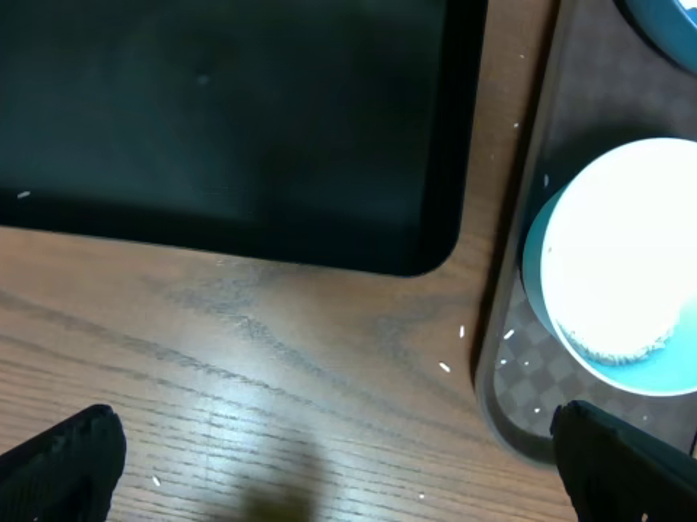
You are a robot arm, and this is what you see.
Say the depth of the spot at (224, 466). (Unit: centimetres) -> 25.4
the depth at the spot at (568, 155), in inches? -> 10.4
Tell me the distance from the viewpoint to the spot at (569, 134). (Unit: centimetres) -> 26.4
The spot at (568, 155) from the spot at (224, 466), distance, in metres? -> 0.255
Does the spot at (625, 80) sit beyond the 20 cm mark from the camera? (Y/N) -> Y
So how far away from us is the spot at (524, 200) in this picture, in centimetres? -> 26.1
